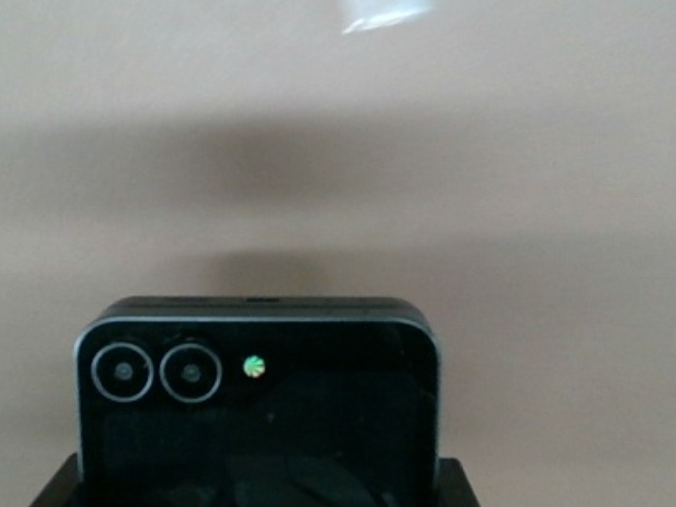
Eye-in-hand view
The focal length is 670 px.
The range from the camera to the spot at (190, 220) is 21.9 cm.
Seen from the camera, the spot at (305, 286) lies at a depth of 22.8 cm.
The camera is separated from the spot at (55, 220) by 21.5 cm.
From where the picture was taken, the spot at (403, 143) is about 21.6 cm away.
